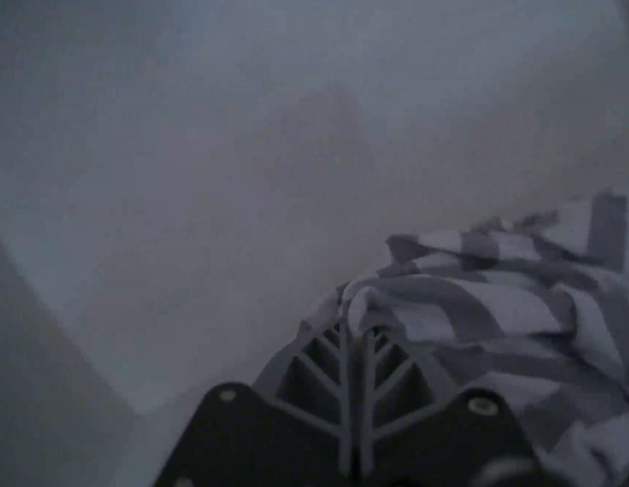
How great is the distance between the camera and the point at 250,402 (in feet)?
0.258

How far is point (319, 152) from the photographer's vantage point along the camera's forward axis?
0.437 meters

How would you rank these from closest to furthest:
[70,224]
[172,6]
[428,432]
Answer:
1. [428,432]
2. [172,6]
3. [70,224]

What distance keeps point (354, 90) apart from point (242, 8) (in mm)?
160

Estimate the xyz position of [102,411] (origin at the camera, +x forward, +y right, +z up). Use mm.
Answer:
(452, -280, -220)

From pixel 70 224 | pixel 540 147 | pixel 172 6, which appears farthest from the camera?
pixel 540 147

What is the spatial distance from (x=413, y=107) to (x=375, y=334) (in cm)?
39.4

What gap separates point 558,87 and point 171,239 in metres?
0.571

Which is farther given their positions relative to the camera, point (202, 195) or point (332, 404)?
point (202, 195)

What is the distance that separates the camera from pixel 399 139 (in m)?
0.442

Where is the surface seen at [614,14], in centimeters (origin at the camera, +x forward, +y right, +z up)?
(42.1, 45.9, 35.5)

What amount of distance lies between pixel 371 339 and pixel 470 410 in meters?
0.043

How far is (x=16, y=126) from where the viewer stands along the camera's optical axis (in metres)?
0.390

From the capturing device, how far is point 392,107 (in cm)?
43.2

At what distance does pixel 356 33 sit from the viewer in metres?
0.405

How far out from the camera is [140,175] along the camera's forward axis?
422 millimetres

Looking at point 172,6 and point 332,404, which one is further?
point 172,6

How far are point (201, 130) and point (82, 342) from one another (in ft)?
1.051

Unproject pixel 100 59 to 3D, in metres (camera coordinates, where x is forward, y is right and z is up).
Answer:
(0.383, -0.250, 0.208)

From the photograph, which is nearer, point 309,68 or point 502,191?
point 309,68

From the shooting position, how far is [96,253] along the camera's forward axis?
1.441ft

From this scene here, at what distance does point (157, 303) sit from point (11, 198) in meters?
0.225

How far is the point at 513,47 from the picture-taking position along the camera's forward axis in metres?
0.425
